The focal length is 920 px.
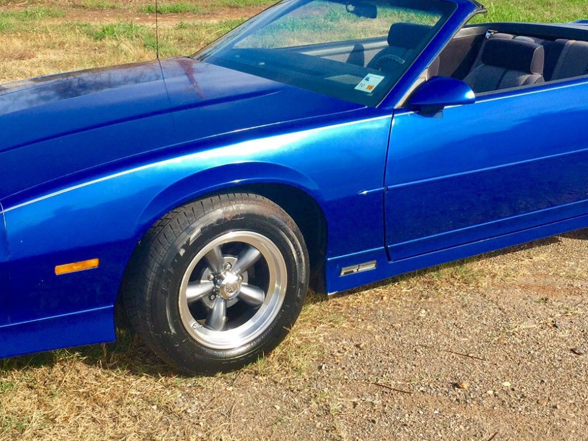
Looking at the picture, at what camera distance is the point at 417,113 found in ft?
12.3

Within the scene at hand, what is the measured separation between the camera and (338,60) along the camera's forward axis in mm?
4202

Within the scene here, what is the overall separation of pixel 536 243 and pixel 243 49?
1.88 meters

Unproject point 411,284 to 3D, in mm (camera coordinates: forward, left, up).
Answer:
(4367, -554, -302)

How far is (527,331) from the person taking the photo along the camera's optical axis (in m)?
3.92

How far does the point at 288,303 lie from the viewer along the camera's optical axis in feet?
11.6

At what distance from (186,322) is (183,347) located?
0.29 ft

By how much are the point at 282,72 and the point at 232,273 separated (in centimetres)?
118

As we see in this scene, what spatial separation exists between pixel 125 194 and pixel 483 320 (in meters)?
1.73

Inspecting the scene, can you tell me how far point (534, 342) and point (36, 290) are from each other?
6.61 ft

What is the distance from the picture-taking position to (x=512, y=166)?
405cm

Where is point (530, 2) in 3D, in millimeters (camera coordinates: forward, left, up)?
(17142, -4472, 4112)

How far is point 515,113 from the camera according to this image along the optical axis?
404cm

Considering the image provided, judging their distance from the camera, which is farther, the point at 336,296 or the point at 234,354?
the point at 336,296

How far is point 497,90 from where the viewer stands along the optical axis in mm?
4123

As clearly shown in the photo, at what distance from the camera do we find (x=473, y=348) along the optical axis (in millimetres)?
3767

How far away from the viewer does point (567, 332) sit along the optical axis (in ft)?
12.8

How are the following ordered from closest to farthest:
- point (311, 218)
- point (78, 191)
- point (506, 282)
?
1. point (78, 191)
2. point (311, 218)
3. point (506, 282)

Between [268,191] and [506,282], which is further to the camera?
[506,282]

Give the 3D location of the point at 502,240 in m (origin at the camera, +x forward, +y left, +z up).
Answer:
(4.22, -0.95, -0.09)

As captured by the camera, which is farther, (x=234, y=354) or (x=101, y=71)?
(x=101, y=71)

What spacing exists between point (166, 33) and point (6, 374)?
10025 mm

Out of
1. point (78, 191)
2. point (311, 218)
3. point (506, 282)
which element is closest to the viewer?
point (78, 191)
